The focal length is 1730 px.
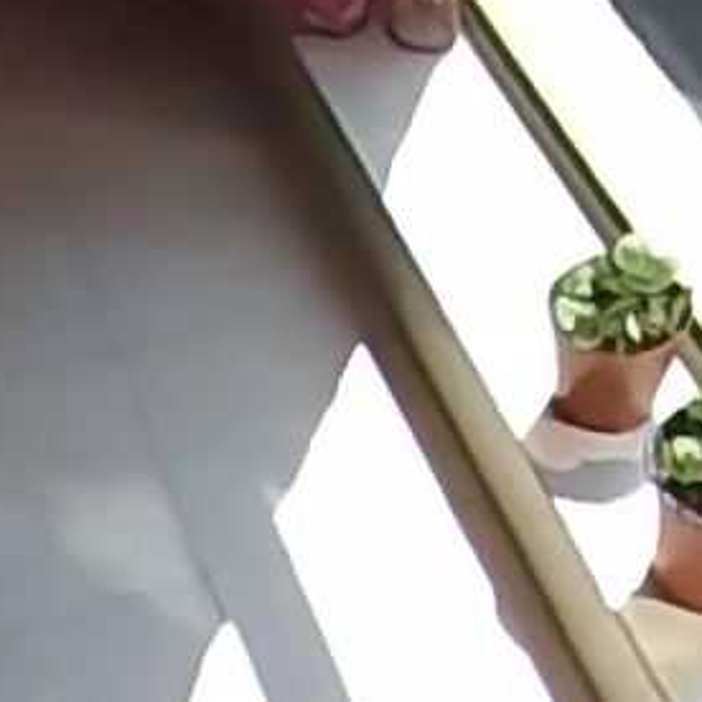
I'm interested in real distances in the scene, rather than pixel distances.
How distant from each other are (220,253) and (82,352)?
0.188 m

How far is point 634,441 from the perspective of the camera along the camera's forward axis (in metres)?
1.491

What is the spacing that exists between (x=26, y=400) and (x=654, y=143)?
709 mm

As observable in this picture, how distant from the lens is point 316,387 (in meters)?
1.725

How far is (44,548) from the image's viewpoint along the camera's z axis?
1.601m

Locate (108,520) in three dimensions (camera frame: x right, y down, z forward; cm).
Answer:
(-22.7, 15.8, 161.2)

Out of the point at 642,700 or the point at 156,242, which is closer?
the point at 642,700

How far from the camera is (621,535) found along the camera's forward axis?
56.07 inches

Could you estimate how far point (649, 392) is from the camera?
148.0 cm

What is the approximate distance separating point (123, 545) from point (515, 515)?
0.367m

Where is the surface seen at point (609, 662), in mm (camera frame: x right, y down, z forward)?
(208, 250, 1371)

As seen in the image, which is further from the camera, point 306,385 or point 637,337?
point 306,385

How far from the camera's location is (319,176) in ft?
5.907

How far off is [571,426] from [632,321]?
134mm

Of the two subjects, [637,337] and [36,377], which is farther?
[36,377]

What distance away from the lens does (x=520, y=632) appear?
1.492 meters

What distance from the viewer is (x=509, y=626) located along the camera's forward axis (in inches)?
59.19

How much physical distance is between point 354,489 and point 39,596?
1.001 ft

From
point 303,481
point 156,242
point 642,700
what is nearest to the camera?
point 642,700

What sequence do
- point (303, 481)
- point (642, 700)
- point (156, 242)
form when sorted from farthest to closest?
point (156, 242)
point (303, 481)
point (642, 700)

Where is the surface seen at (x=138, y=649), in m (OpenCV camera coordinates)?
(-0.187, 0.263, 1.508)

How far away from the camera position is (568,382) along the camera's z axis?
1.498 meters

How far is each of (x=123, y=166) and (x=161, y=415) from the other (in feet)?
1.230
